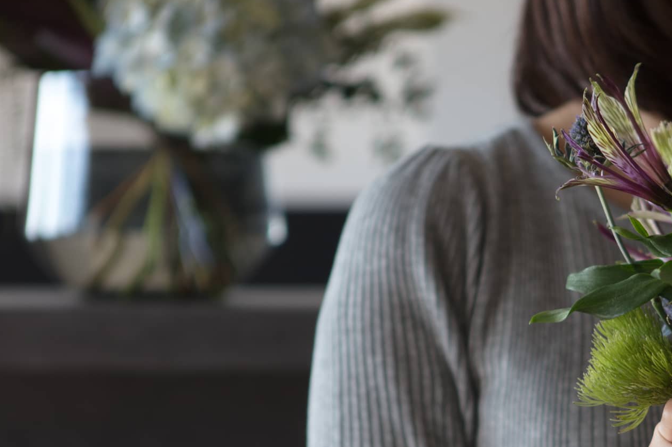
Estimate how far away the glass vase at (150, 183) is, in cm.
226.1
